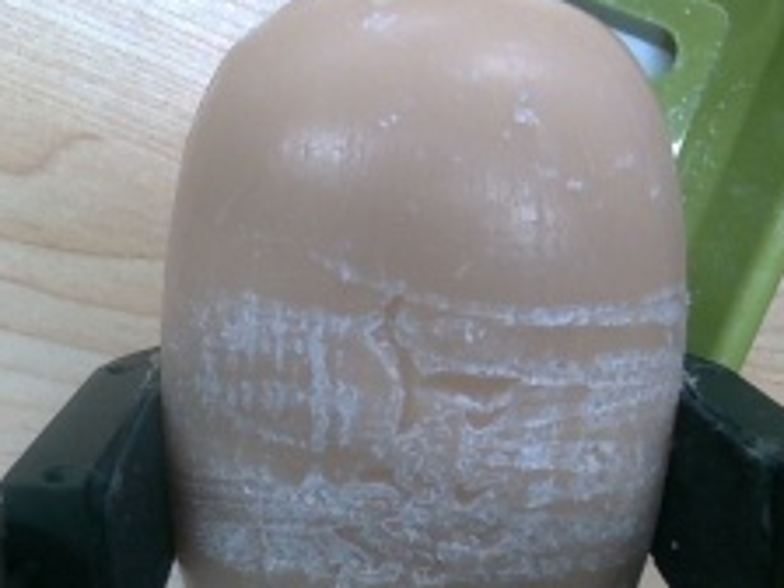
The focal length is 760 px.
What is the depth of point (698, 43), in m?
0.144
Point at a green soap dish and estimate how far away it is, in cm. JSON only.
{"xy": [754, 33], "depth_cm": 14.1}
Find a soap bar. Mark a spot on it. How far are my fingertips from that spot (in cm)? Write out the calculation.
Where the fingertips would meet: pixel (423, 421), depth: about 11.2 cm
Soap bar: pixel (428, 299), depth: about 6.7 cm
Forward = object depth - fingertip depth = 6.7 - 11.2 = -4.5 cm
Right of the fingertips: about -0.3 cm
Down from the fingertips: about -1.3 cm
Straight-line distance = sqrt(forward^2 + right^2 + down^2) = sqrt((-4.5)^2 + (-0.3)^2 + (-1.3)^2) = 4.7 cm
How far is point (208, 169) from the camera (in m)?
0.070
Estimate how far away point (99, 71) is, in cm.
15.8
